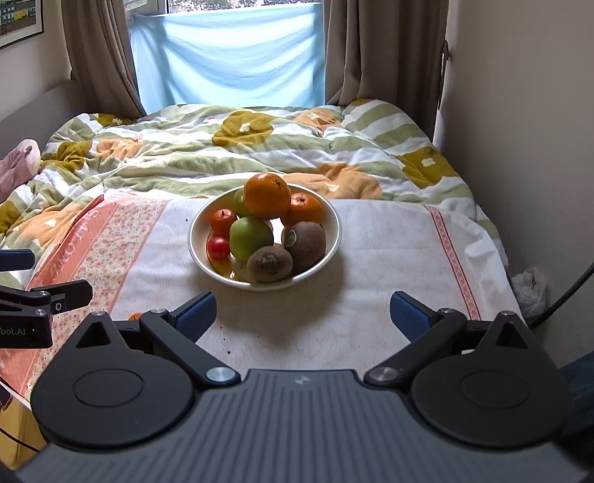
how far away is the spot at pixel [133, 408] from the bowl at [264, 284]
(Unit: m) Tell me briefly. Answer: Around 0.246 m, point to point.
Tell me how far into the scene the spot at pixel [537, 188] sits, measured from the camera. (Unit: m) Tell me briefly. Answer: Roughly 0.616 m from the viewpoint.
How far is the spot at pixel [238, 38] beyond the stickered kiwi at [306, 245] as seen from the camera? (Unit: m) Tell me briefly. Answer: The gap is 0.922 m.
